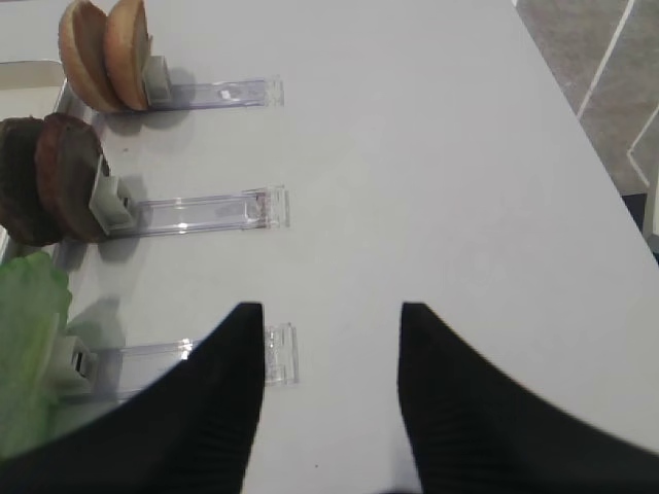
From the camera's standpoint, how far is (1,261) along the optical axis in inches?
14.28

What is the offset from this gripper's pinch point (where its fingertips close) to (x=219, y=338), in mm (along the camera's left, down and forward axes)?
(21, -4, -25)

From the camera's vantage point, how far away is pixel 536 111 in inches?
18.64

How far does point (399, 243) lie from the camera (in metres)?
0.387

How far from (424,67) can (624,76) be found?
1.651m

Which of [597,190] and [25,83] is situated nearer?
[597,190]

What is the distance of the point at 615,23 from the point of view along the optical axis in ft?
6.580

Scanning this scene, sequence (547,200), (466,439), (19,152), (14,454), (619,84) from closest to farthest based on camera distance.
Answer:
1. (466,439)
2. (14,454)
3. (19,152)
4. (547,200)
5. (619,84)

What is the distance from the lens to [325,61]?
0.524 m

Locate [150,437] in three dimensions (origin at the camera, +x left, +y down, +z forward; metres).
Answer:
(0.023, 0.026, 0.064)

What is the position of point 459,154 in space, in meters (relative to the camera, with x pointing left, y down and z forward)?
(-0.112, -0.067, 0.441)

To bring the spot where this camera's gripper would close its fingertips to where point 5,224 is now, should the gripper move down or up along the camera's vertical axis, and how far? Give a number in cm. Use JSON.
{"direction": "up", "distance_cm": 2.9}

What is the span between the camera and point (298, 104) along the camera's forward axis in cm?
48.4

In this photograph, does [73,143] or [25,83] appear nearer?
[73,143]

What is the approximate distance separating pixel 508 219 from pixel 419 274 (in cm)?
9.0

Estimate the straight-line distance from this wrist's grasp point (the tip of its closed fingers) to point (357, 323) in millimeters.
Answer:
230

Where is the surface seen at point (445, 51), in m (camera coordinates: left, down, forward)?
(-0.118, -0.188, 0.530)

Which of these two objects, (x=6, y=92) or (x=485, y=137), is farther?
(x=6, y=92)

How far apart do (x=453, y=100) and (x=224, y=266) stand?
27.1 centimetres

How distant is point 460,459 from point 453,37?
54.1 centimetres

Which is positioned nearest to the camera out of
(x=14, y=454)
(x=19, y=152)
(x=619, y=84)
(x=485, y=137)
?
(x=14, y=454)

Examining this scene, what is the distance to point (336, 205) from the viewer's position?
0.411m

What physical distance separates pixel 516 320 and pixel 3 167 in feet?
1.154

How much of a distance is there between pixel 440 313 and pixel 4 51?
0.519 meters

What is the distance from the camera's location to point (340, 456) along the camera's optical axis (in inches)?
11.80

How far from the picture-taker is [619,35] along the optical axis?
6.428ft

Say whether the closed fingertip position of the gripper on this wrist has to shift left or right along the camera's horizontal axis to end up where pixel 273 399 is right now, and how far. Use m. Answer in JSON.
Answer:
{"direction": "left", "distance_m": 0.037}
